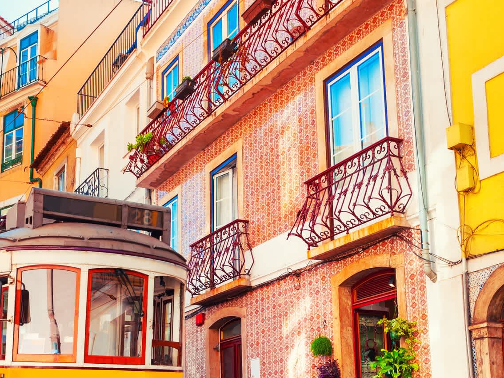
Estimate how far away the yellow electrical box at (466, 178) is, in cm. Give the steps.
Endpoints: (466, 164), (466, 192)
Real span ≈ 30.4 cm
Apparent span = 192 - 164 = 28 px
Focal length ≈ 780 px
Depth = focal length × real span / apparent span = 780 × 30.4 / 28 = 846.9 cm
